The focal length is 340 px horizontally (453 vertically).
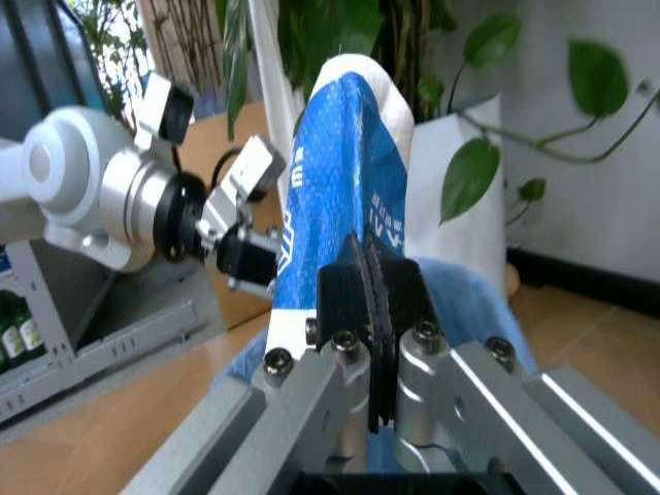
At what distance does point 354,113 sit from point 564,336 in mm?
797

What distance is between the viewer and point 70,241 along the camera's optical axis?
33.8cm

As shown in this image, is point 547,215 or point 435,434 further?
point 547,215

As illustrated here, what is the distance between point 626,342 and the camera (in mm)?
657

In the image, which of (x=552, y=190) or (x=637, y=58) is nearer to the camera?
(x=637, y=58)

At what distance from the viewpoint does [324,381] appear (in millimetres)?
73

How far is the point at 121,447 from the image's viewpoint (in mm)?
822

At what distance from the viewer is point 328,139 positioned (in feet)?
0.47

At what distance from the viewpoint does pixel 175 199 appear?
301 mm

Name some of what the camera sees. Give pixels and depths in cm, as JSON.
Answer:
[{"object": "wrapper", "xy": [340, 174], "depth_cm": 13.9}]

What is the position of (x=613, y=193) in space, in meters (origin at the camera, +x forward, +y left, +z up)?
(0.705, -0.616, 0.089)

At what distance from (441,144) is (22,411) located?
1.33 meters

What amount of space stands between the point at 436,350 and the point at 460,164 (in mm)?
390

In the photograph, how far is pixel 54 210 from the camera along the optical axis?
0.31 m

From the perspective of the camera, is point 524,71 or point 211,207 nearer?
point 211,207

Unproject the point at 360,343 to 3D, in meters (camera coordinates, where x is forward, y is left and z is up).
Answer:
(0.090, -0.009, -0.019)

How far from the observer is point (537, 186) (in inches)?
29.95

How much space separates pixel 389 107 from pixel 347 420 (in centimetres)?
11.3
